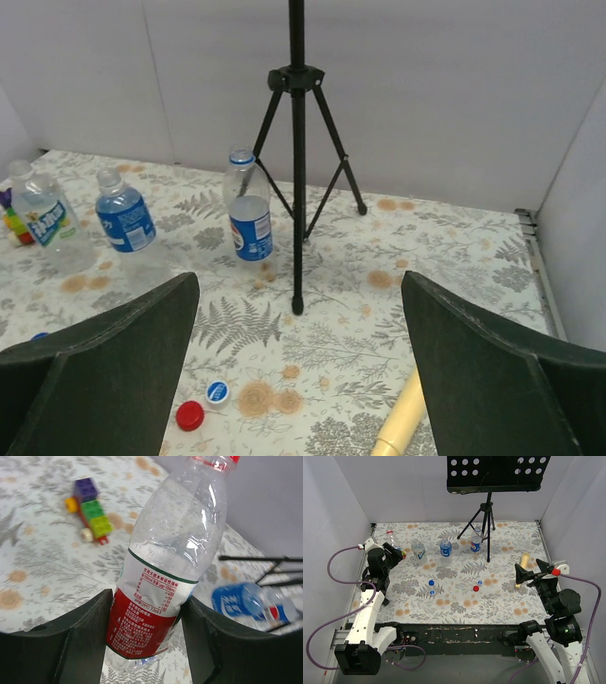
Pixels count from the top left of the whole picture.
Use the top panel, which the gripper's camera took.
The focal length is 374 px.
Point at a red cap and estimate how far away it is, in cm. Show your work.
Pixel: (190, 414)
Edges: (175, 416), (204, 416)
Span in the image = 204 − 175 = 29 px
Actual span ≈ 3.3 cm
Distance = focal length × actual span / span in the image = 374 × 3.3 / 29 = 42.6 cm
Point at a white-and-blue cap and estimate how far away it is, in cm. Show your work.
Pixel: (219, 392)
Edges: (217, 381), (217, 408)
Span in the image = 408 − 381 = 27 px
Actual span ≈ 3.2 cm
Distance = focal length × actual span / span in the image = 374 × 3.2 / 27 = 44.3 cm
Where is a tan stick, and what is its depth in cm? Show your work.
Pixel: (402, 418)
Edges: (391, 410), (418, 425)
Span in the image = √((418 − 391)² + (425 − 410)²) = 31 px
Actual span ≈ 3.3 cm
Distance = focal length × actual span / span in the image = 374 × 3.3 / 31 = 39.8 cm
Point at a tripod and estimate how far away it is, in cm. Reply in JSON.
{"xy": [298, 143], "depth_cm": 47.6}
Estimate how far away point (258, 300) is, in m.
0.57
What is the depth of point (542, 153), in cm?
66.1
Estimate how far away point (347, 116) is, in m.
0.71
